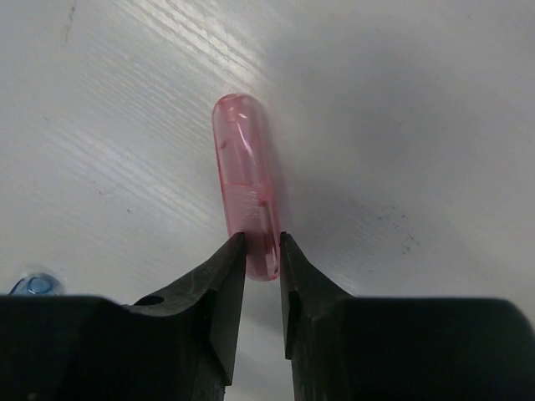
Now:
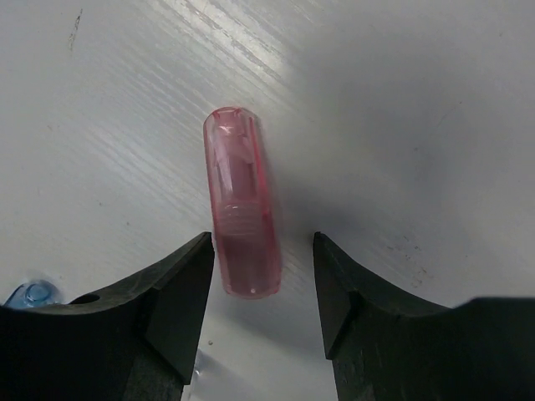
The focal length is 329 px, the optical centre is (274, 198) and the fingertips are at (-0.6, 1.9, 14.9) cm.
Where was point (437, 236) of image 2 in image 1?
[421, 204]
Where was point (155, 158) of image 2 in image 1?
[155, 146]
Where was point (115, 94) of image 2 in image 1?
[112, 84]
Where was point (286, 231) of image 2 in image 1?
[291, 212]
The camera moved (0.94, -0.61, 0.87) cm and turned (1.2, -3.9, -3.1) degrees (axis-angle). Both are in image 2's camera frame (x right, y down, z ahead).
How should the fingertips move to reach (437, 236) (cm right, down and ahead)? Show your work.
In image 1: (421, 204)
Lens distortion: small
With the camera's turn undone = (421, 204) rotated by (-1.2, 3.9, 3.1) degrees = (448, 220)
Shift in y = 220 - 236 = -16 px
Pixels from centre = 220 - 198 = 22 px
Depth = (focal length * move down - pixels from centre * move ahead) / shift = (329 * (-0.61) - 22 * 0.87) / (-16) = (-200.69 - 19.14) / (-16) = -219.83 / (-16) = 13.7 cm
Right of the camera = (x - centre x) * depth / focal length = (437 - 274) * 13.7 / 329 = 6.8 cm
Down from the camera = (y - centre y) * depth / focal length = (236 - 198) * 13.7 / 329 = 1.6 cm
From the fingertips = (right, down, depth) - fingertips = (6.8, 1.6, 13.7) - (-0.6, 1.9, 14.9) = (7.4, -0.3, -1.2) cm
Between the fingers? no
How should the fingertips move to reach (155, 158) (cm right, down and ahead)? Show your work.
In image 1: (155, 146)
Lens distortion: small
With the camera's turn undone = (155, 146) rotated by (-1.2, 3.9, 3.1) degrees = (183, 148)
Shift in x = 183 - 155 = 28 px
Pixels from centre = 183 - 274 = -91 px
Depth = (focal length * move right - pixels from centre * move ahead) / shift = (329 * 0.94 - (-91) * 0.87) / 28 = (309.26 - (-79.17)) / 28 = 388.43 / 28 = 13.9 cm
Right of the camera = (x - centre x) * depth / focal length = (155 - 274) * 13.9 / 329 = -5.0 cm
Down from the camera = (y - centre y) * depth / focal length = (158 - 198) * 13.9 / 329 = -1.7 cm
From the fingertips = (right, down, depth) - fingertips = (-5.0, -1.7, 13.9) - (-0.6, 1.9, 14.9) = (-4.4, -3.6, -1.0) cm
Between the fingers? no
